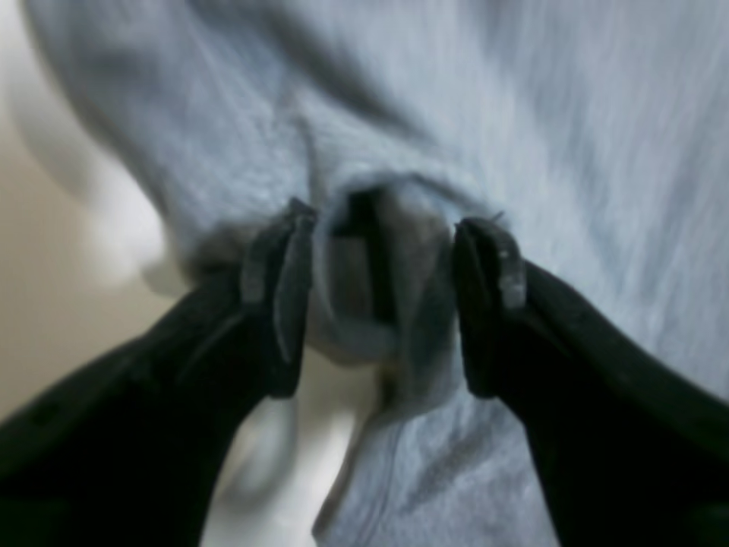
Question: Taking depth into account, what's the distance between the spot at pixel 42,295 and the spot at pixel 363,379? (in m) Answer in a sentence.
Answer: The actual distance between the spot at pixel 42,295 and the spot at pixel 363,379 is close to 0.096 metres.

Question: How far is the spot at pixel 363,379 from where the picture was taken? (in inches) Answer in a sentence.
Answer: Relative to the camera, the spot at pixel 363,379 sits at a depth of 5.7 inches.

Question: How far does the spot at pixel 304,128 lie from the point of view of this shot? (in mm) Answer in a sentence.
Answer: The estimated depth of the spot at pixel 304,128 from the camera is 119 millimetres.

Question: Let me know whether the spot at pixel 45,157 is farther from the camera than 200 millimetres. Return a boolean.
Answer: False

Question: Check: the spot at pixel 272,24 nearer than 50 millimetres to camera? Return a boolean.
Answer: False

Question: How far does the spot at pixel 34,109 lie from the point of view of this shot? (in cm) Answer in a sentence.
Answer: Looking through the camera, the spot at pixel 34,109 is about 10.6 centimetres away.

